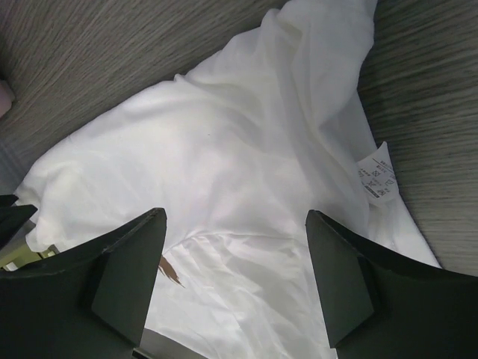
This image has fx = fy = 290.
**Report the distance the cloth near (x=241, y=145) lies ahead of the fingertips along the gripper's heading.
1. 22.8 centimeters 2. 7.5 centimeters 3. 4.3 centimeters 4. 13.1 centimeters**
3

